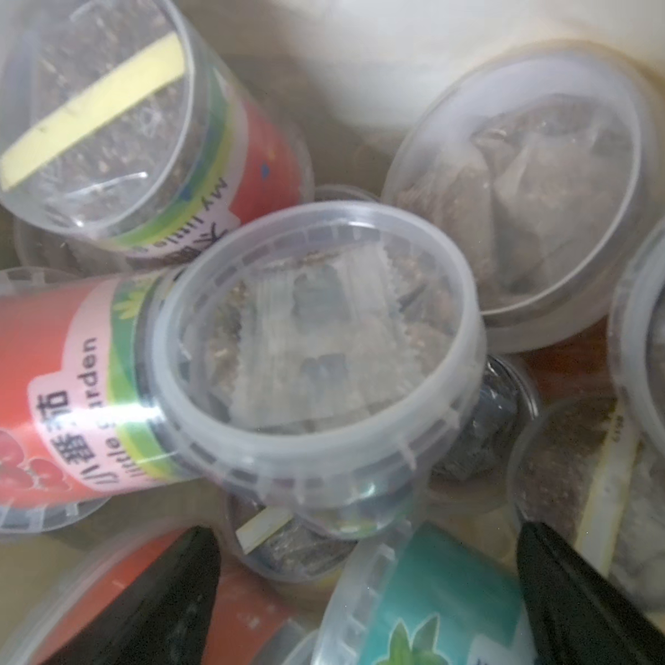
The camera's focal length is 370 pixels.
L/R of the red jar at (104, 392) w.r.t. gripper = left
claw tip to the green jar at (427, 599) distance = 21 millimeters
